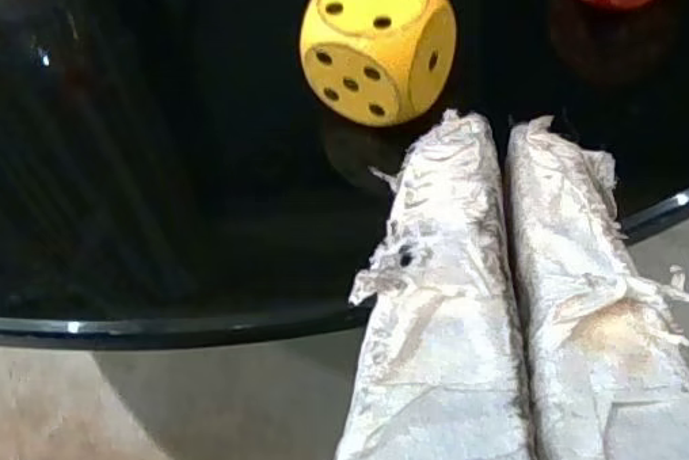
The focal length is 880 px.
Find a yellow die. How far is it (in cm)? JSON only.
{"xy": [381, 19], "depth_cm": 34.4}
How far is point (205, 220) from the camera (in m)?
0.354
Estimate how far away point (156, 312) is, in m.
0.329
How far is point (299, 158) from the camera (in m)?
0.370
